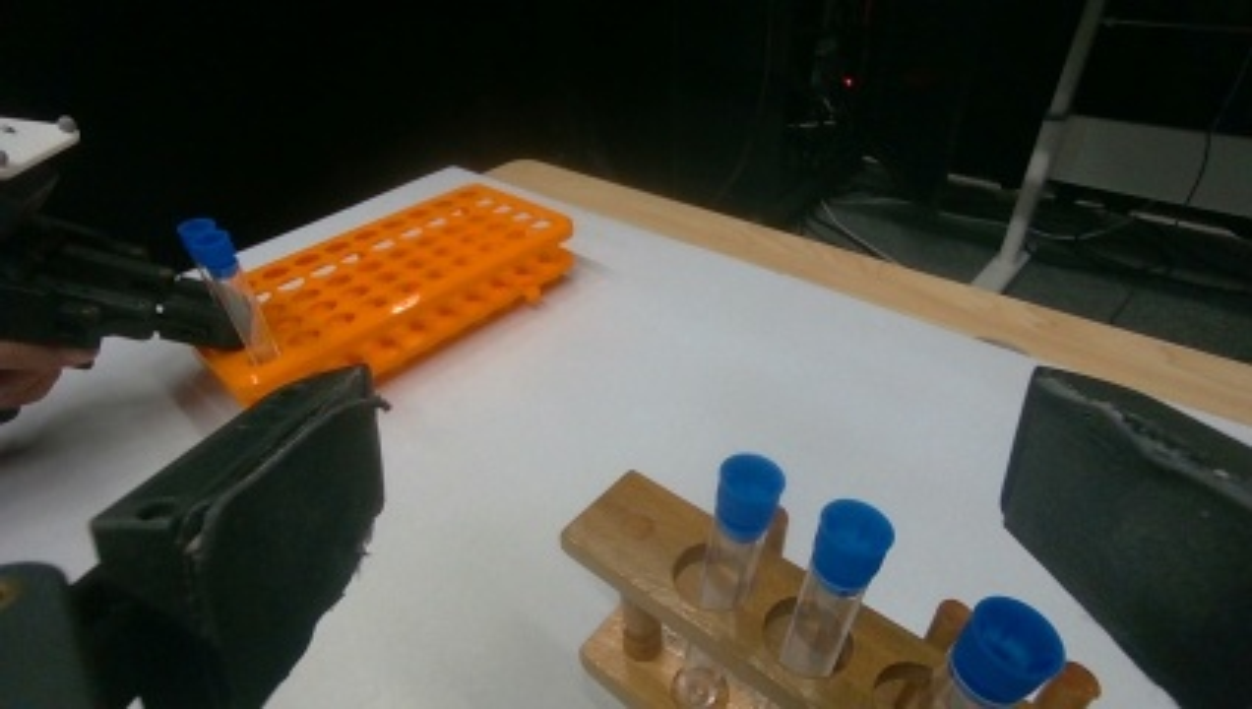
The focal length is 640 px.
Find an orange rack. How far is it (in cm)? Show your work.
Location: (370, 296)
Endpoints: (209, 367), (571, 222)
Span in pixels = √((571 − 209)² + (367 − 222)²) = 390 px
True span ≈ 24.1 cm
Distance from the camera = focal length × true span / span in pixels = 640 × 24.1 / 390 = 39.5 cm
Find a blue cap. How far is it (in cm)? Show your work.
Location: (748, 485)
Endpoints: (731, 535), (759, 457)
Span in pixels = √((759 − 731)² + (535 − 457)²) = 83 px
True span ≈ 2.1 cm
Distance from the camera = focal length × true span / span in pixels = 640 × 2.1 / 83 = 16.2 cm
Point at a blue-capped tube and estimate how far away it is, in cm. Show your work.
Location: (205, 243)
Endpoints: (194, 219), (274, 356)
Span in pixels = √((274 − 194)² + (356 − 219)²) = 159 px
True span ≈ 7.8 cm
Distance from the camera = focal length × true span / span in pixels = 640 × 7.8 / 159 = 31.4 cm
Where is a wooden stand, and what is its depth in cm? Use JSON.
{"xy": [636, 536], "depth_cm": 19.5}
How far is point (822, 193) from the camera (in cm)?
199.6
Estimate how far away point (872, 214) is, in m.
1.965
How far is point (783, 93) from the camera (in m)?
1.546
